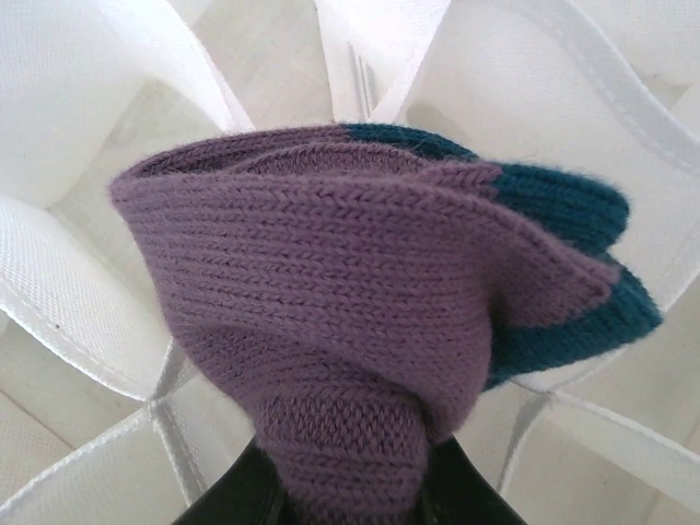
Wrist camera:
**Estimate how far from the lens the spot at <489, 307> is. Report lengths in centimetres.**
6.8

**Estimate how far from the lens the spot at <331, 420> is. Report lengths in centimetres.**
6.1

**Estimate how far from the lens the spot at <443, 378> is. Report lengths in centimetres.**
6.2

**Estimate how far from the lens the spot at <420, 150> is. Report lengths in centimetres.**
7.2

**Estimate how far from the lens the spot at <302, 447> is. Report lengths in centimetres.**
6.1

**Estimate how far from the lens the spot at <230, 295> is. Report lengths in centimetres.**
6.4

